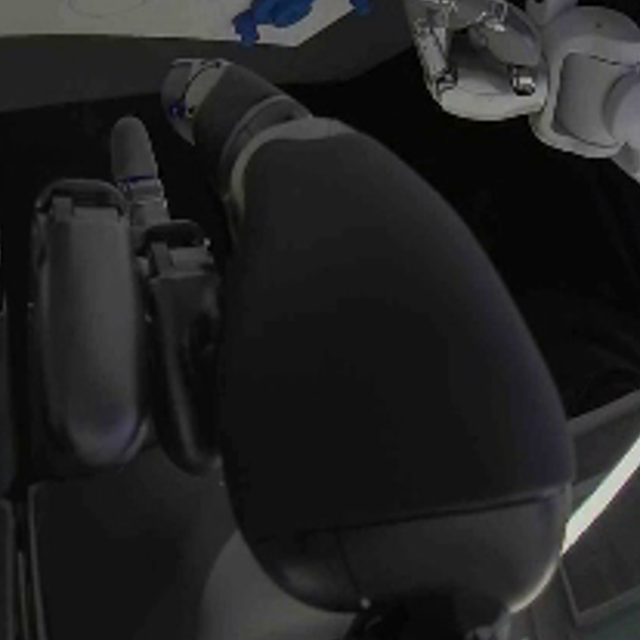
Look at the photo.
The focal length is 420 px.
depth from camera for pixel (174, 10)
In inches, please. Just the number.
9.6
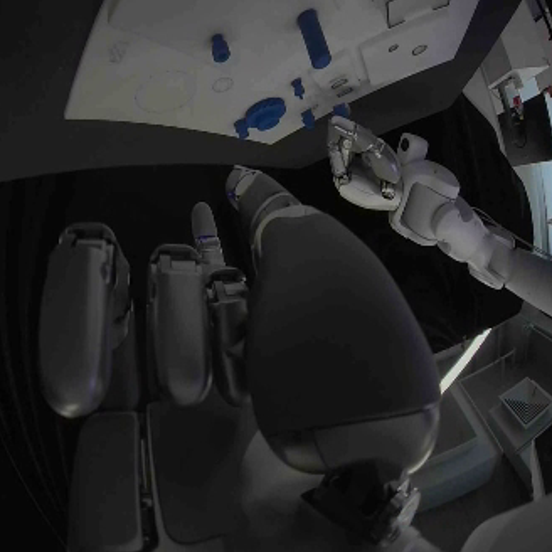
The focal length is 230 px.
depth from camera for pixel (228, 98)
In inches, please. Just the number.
9.1
